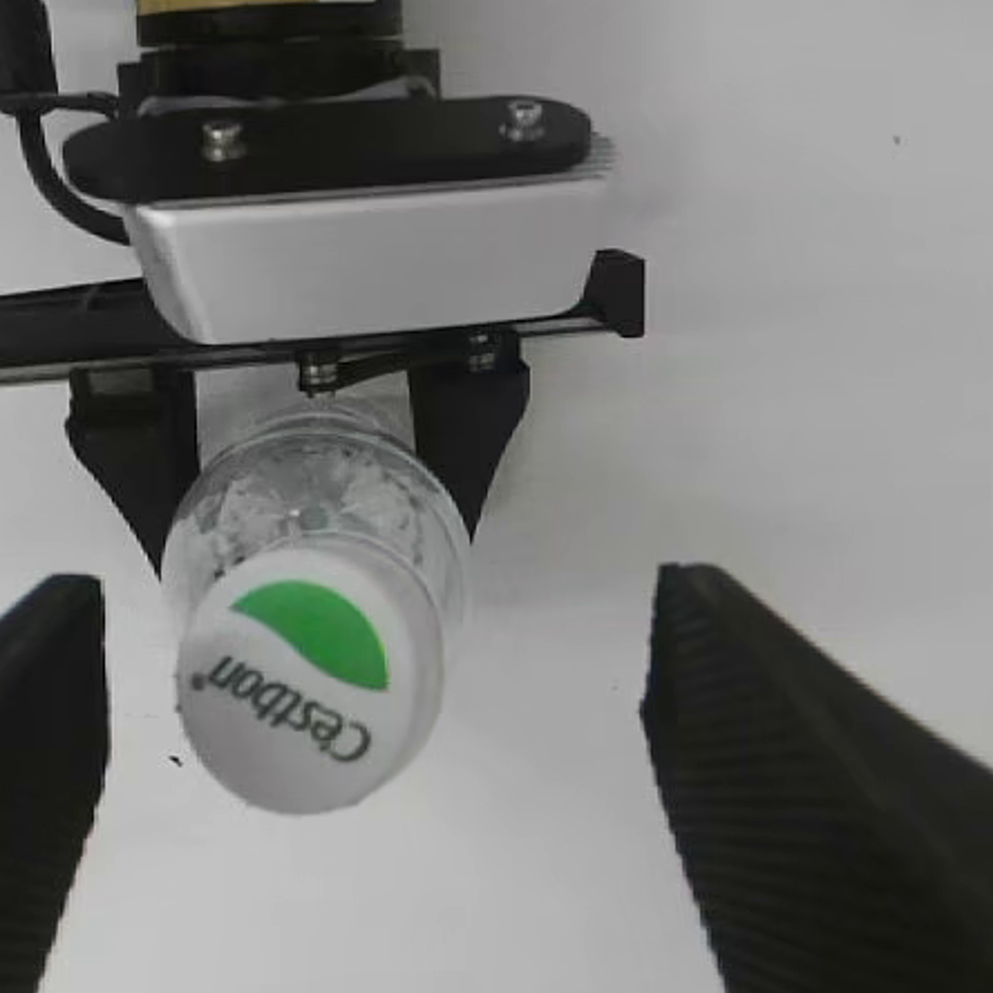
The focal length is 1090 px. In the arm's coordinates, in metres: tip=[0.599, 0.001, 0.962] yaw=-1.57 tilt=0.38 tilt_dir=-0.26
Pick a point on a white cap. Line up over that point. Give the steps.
White cap: at (314, 685)
Going straight down, the gripper lands at: (370, 618)
Error right in the image ~ -0.007 m
Error up in the image ~ -0.008 m
Image right, in the arm's axes = (cos(yaw), sin(yaw)) = (cos(-1.57), sin(-1.57)) = (0.001, -1.000)
Image up, in the arm's axes = (-sin(yaw), cos(yaw)) = (1.000, 0.001)
Move = error right * image right + error up * image up = -0.007 * (0.001, -1.000) + (-0.008) * (1.000, 0.001) = (-0.008, 0.007) m
New position = tip + move = (0.599, 0.001) + (-0.008, 0.007) = (0.591, 0.008) m
Length of the move = sqrt((-0.008)**2 + 0.007**2) = 0.011 m
Lined up to begin with (within 0.02 m)? 0.011 < 0.02, so yes
